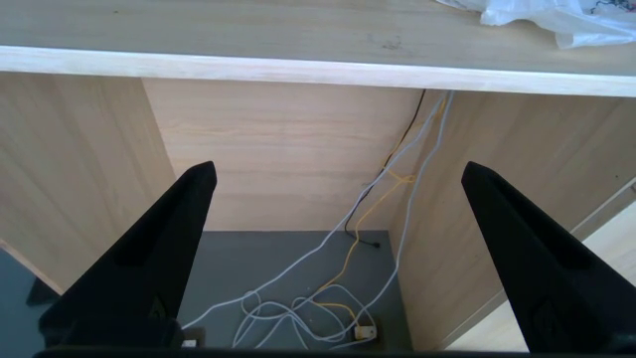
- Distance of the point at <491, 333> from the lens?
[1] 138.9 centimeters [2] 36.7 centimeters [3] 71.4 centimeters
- 3
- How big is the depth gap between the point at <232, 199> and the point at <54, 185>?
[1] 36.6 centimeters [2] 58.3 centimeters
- 2
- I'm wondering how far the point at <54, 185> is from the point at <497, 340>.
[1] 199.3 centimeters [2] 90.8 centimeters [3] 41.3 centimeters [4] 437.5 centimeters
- 2
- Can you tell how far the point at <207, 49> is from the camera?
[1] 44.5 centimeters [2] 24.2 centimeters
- 2
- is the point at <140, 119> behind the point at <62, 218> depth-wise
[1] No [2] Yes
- 2
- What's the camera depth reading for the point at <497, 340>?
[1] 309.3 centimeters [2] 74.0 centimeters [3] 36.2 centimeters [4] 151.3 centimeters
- 2
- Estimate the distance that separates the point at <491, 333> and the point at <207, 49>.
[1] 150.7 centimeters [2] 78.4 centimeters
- 2
